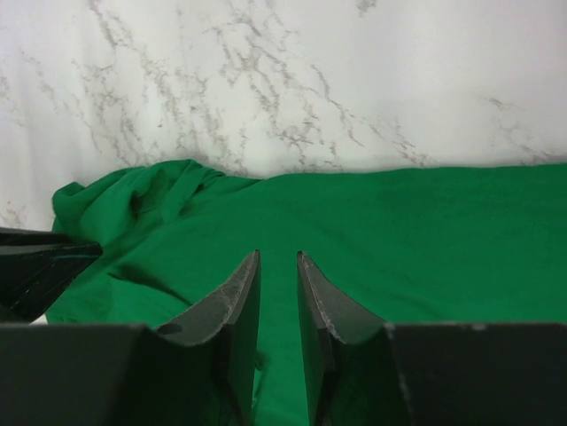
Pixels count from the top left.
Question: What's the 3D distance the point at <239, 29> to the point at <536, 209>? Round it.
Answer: 24 cm

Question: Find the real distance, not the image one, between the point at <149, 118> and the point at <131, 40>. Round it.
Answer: 7 cm

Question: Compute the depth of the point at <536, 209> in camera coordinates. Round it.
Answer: 21 cm

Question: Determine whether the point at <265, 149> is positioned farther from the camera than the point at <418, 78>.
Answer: yes

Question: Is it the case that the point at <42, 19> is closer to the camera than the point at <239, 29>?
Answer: no

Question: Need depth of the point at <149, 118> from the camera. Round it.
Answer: 31 cm

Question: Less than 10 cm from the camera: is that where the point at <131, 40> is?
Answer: no

